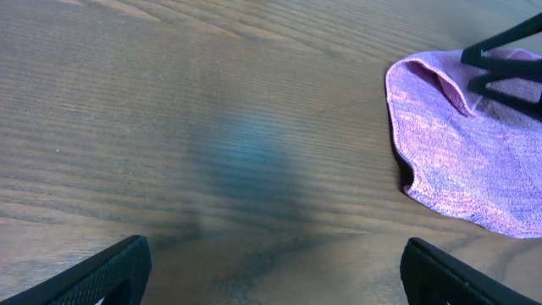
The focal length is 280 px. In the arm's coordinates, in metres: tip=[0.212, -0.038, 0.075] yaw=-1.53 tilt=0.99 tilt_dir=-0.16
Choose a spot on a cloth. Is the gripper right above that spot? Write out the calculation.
Cloth: at (467, 141)
Spot straight below the gripper: (231, 273)
Offset right in the picture ≈ 0.229 m
Offset up in the picture ≈ 0.130 m
Picture right, in the arm's axes = (cos(yaw), sin(yaw)) = (cos(-1.53), sin(-1.53)) = (0.041, -0.999)
Picture up, in the arm's axes = (-sin(yaw), cos(yaw)) = (0.999, 0.041)
Move = offset right × picture right + offset up × picture up = 0.229 × (0.041, -0.999) + 0.130 × (0.999, 0.041) = (0.139, -0.223) m
Goal = tip + move = (0.212, -0.038) + (0.139, -0.223) = (0.351, -0.261) m
Distance to move = √(0.139² + (-0.223)²) = 0.263 m
Lined up (within 0.02 m)? 0.263 ≥ 0.02, so no
